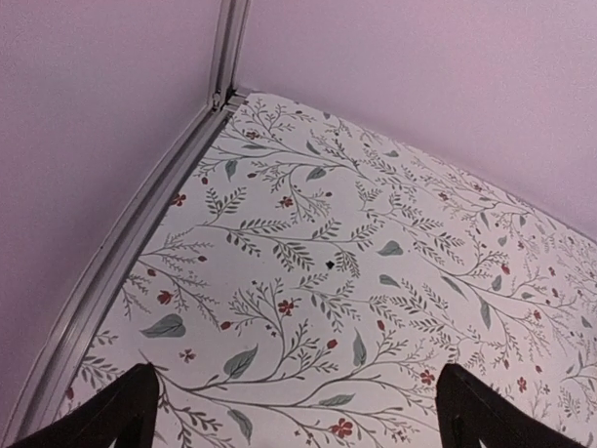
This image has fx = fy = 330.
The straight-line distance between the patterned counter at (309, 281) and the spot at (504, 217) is 13.4in.
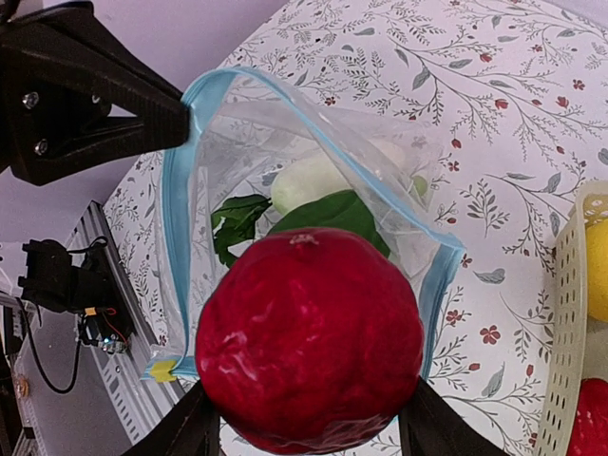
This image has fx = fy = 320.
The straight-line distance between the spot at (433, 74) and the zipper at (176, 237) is 13.4in.
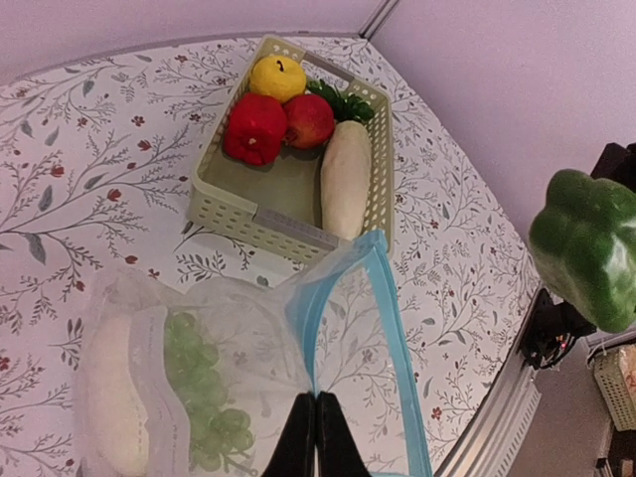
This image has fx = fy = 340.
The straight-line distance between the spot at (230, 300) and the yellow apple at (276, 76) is 11.2in.
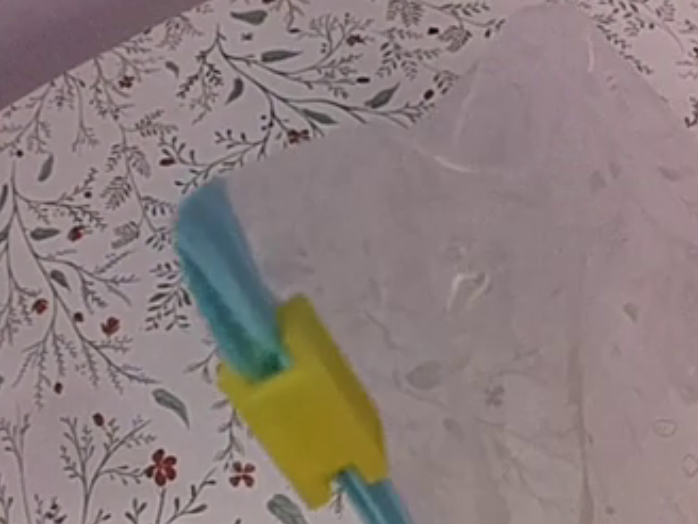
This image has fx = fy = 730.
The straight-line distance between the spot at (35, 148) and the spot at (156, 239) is 6.0in.
